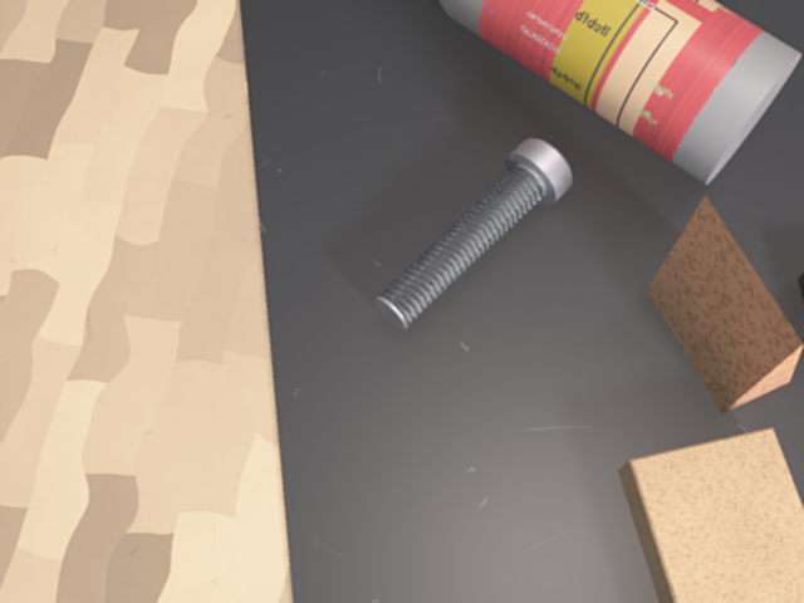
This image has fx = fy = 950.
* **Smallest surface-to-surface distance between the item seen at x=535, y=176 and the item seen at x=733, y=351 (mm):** 46
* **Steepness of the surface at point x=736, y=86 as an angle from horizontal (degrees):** 24
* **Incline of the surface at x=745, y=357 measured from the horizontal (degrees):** 90
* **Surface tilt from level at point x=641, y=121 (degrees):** 86
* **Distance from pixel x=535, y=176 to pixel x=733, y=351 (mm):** 95
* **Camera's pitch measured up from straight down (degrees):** 22
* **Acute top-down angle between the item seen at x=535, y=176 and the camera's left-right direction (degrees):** 46
